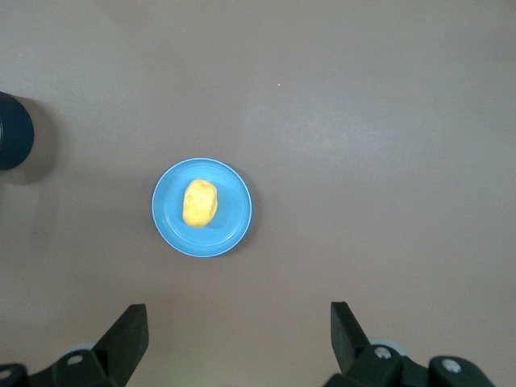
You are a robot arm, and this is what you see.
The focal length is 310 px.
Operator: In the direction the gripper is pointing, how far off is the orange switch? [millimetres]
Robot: not in this picture
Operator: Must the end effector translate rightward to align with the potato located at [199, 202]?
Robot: no
